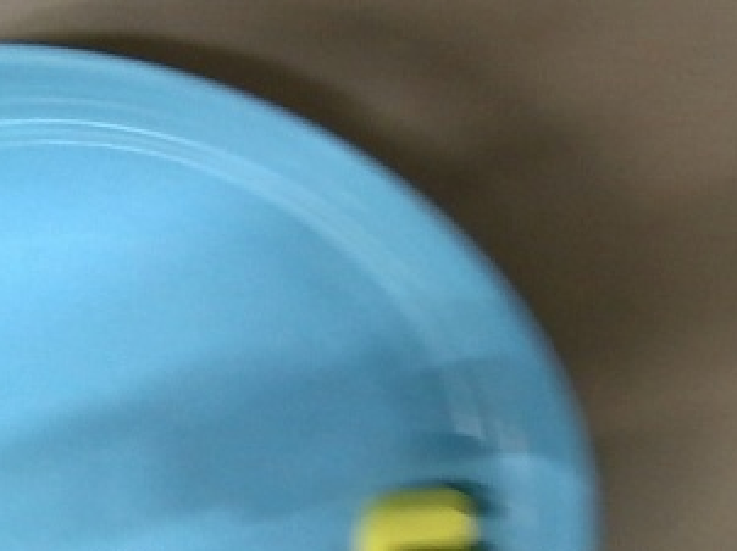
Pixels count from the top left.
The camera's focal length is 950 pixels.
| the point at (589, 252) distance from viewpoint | 18.0 cm |
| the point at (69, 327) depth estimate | 18.3 cm |
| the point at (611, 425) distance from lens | 19.5 cm |
